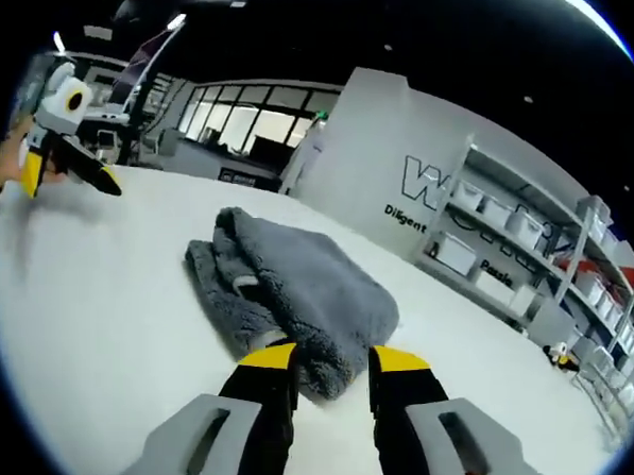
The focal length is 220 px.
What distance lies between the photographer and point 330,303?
0.19 m

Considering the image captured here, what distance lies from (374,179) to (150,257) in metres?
2.55

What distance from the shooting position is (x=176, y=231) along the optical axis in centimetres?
27.8

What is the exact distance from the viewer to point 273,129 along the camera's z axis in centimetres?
371.1

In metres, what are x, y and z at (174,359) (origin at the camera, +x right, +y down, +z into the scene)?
(-0.099, 0.082, 0.114)

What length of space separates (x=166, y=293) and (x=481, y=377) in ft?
1.41

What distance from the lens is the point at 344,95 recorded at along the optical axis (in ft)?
8.05

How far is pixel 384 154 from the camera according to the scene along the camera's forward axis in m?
2.42

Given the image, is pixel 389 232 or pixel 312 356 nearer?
pixel 312 356

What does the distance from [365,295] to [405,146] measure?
2.57 m

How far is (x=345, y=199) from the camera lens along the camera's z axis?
262.1 cm

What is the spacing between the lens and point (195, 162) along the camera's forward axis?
6.948 feet

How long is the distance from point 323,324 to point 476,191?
6.985 feet

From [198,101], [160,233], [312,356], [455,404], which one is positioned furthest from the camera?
[198,101]

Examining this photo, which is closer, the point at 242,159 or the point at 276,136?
the point at 242,159

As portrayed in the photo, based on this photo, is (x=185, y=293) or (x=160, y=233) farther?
(x=160, y=233)

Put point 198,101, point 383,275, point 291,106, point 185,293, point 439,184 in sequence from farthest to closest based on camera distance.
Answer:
1. point 198,101
2. point 291,106
3. point 439,184
4. point 383,275
5. point 185,293

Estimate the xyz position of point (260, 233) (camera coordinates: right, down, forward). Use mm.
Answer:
(-59, -5, 232)

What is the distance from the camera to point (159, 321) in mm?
136

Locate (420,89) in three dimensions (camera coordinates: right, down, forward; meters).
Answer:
(1.241, -1.856, 2.130)

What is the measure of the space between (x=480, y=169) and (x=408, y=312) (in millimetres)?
2336

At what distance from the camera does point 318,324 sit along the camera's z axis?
15.9cm

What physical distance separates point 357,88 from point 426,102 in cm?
88.9
